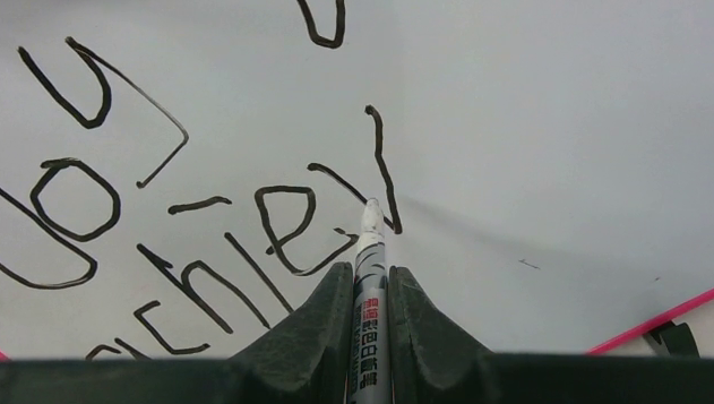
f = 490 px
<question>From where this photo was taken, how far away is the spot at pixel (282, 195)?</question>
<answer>Roughly 20.7 centimetres from the viewpoint.</answer>
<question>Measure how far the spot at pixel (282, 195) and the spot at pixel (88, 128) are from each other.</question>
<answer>The distance is about 7.8 centimetres.</answer>
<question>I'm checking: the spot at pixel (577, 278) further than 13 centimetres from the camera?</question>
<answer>Yes.</answer>
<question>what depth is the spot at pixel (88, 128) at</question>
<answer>The camera is 19.4 centimetres from the spot at pixel (88, 128).</answer>
